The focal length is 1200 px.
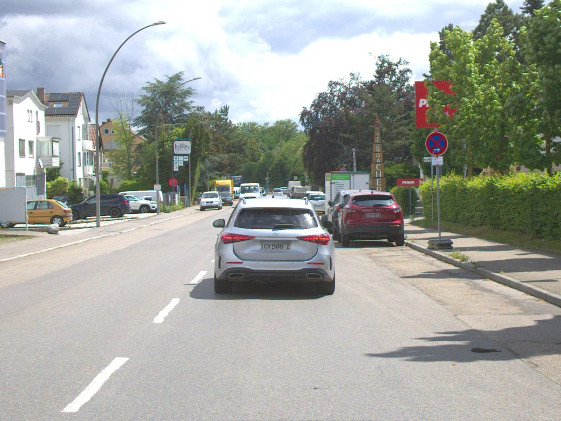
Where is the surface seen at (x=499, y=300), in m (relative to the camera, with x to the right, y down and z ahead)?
(3.17, 1.29, 17.38)

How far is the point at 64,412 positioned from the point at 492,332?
6.35 m

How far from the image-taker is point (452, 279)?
21.4 m

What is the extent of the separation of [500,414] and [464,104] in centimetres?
3700

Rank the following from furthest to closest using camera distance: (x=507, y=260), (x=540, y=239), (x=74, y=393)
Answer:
(x=540, y=239) → (x=507, y=260) → (x=74, y=393)

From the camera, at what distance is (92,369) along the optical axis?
10508 mm

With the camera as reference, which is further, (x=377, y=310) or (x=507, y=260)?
(x=507, y=260)

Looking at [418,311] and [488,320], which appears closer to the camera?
[488,320]

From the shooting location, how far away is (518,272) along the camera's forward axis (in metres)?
21.3

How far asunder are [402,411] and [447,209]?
40889mm

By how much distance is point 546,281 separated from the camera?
1924 centimetres

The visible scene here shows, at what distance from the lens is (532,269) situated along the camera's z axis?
22.4 metres

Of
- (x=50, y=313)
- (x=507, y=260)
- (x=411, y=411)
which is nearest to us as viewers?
(x=411, y=411)

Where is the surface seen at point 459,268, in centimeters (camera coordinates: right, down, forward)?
(371, 120, 2480)

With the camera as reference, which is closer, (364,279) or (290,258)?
(290,258)

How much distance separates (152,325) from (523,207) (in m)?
21.2

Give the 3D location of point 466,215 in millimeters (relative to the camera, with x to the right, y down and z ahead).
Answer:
(6883, 201, 44402)

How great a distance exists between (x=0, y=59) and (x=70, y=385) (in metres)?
73.3

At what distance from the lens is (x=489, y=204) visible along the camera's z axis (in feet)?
130

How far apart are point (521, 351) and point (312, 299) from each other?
20.1 ft

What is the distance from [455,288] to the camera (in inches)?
773

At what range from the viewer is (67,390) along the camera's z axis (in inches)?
367

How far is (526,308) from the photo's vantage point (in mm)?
16096
